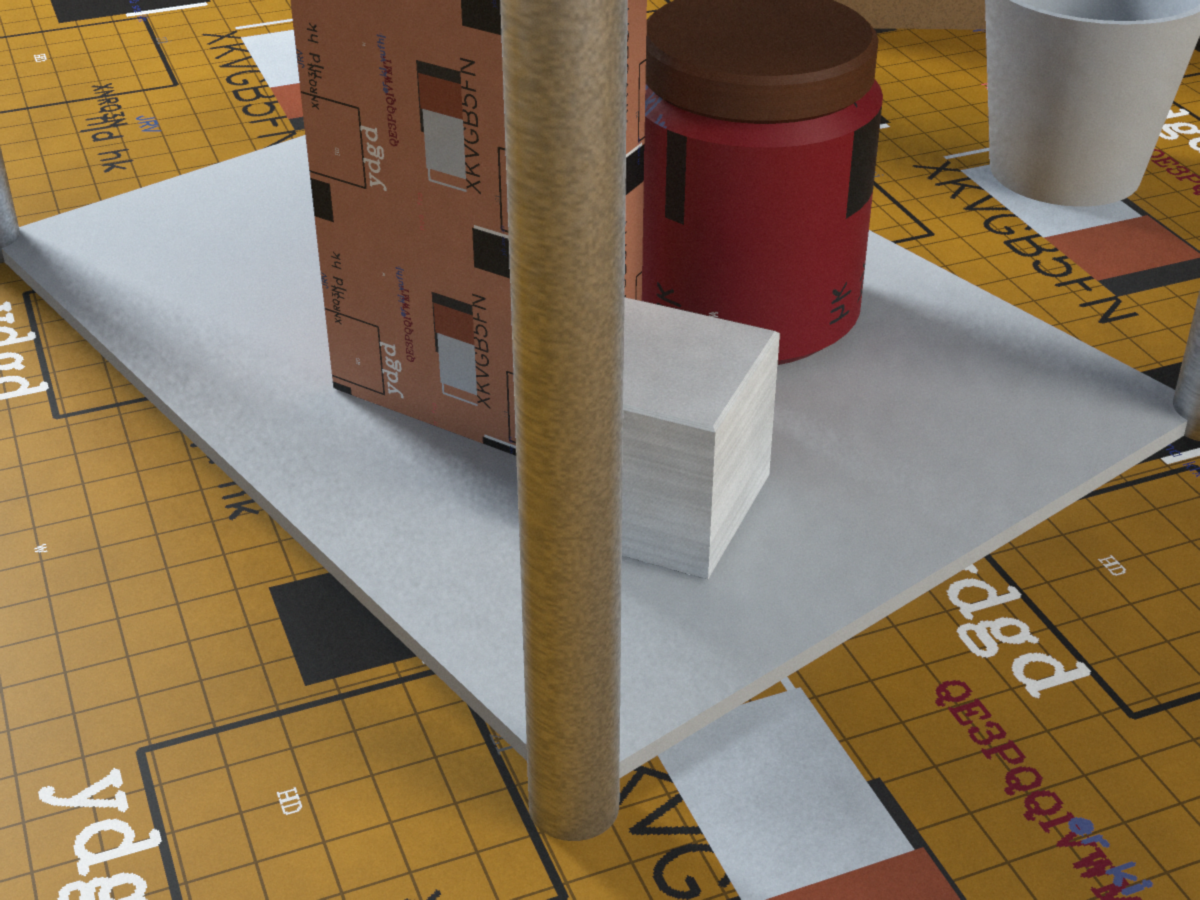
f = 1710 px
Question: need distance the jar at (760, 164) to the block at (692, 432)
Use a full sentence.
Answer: A straight line from the jar at (760, 164) to the block at (692, 432) would be 104 mm long.

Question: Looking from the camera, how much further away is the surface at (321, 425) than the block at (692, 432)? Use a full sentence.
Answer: The range offset of the surface at (321, 425) beyond the block at (692, 432) is 86 mm.

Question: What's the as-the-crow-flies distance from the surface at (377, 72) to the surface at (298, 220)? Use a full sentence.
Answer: In the real scene, the surface at (377, 72) and the surface at (298, 220) are separated by 177 mm, point to point.

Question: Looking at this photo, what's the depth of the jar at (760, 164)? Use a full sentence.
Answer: The range from the camera to the jar at (760, 164) is 502 mm.

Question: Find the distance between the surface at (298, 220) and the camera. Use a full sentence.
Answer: As far as I can tell, the surface at (298, 220) is 630 mm from the camera.

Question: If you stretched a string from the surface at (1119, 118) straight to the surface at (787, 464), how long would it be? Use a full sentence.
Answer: As the crow flies, the surface at (1119, 118) to the surface at (787, 464) is 215 mm.

